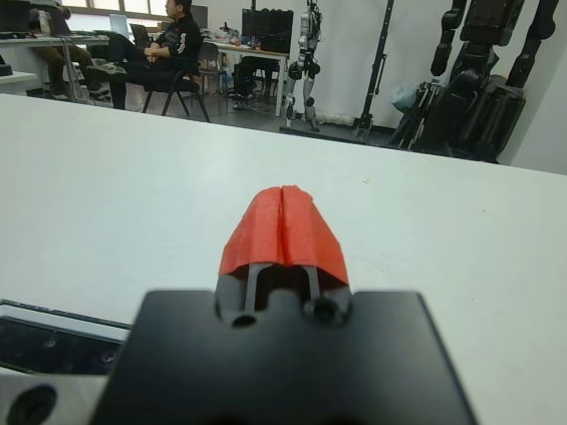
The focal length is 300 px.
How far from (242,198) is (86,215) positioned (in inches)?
6.77

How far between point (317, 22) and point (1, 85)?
2.938m

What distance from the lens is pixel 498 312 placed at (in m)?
0.248

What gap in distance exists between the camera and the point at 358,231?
0.340 m

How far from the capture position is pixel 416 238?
1.109 ft

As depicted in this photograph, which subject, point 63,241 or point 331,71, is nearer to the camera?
point 63,241

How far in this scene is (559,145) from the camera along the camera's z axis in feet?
7.531

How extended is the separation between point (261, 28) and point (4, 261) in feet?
15.239

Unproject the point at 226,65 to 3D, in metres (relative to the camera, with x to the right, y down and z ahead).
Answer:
(-0.842, -2.159, 4.454)

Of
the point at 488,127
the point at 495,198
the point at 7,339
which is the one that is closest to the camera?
the point at 7,339

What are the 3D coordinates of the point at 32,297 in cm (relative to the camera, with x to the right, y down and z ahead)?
(-18.7, 6.3, 21.7)

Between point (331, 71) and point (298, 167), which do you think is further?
point (331, 71)

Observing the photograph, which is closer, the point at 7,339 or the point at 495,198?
the point at 7,339

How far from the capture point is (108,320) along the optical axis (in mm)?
188

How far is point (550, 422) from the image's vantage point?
0.170 metres

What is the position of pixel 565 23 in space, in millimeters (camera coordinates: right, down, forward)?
(2097, -1408, 2199)

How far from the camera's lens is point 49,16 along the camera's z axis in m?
3.359

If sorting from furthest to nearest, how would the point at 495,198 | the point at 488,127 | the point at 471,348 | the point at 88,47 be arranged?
1. the point at 88,47
2. the point at 488,127
3. the point at 495,198
4. the point at 471,348

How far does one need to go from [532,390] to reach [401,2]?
3929 millimetres

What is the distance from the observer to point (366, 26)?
11.047 feet

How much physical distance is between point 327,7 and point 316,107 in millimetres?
1063

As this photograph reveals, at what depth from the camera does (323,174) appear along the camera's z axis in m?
0.480

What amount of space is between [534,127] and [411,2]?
1778 mm
